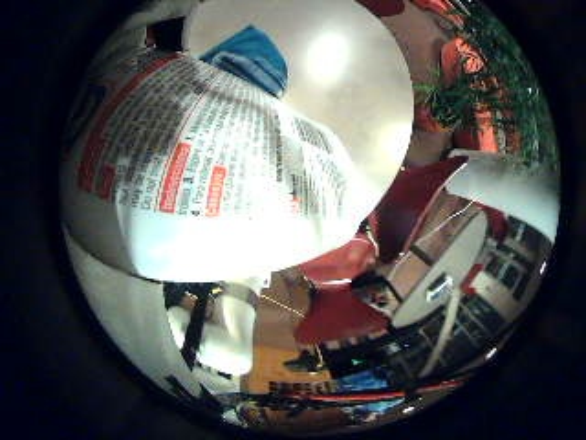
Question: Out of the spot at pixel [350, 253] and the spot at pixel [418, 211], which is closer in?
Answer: spot at pixel [418, 211]

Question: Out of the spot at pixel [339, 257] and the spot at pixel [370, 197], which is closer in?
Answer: spot at pixel [370, 197]

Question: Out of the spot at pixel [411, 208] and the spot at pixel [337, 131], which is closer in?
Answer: spot at pixel [337, 131]

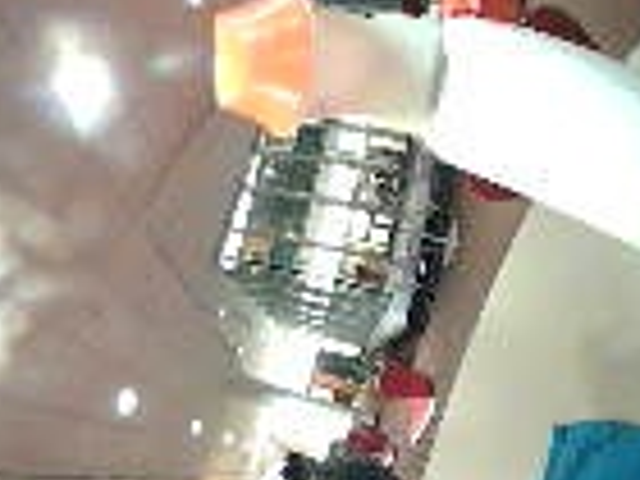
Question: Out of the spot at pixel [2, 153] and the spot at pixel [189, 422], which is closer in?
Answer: spot at pixel [2, 153]

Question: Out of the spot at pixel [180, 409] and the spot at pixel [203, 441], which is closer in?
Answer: spot at pixel [180, 409]

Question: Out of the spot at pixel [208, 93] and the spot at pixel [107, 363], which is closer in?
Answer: spot at pixel [107, 363]

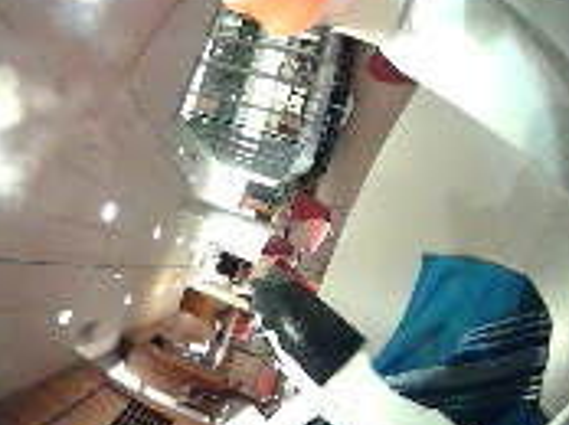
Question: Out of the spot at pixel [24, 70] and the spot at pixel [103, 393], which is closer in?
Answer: spot at pixel [24, 70]

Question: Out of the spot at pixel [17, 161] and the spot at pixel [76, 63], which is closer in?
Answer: spot at pixel [17, 161]

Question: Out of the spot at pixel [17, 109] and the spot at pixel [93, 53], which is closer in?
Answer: spot at pixel [17, 109]

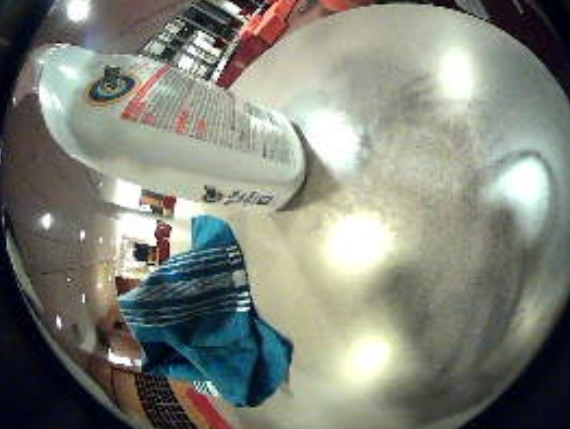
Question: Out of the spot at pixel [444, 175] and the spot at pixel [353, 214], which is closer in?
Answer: spot at pixel [444, 175]

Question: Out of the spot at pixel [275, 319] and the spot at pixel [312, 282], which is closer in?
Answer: spot at pixel [312, 282]

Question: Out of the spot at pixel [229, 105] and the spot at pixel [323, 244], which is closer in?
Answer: spot at pixel [229, 105]

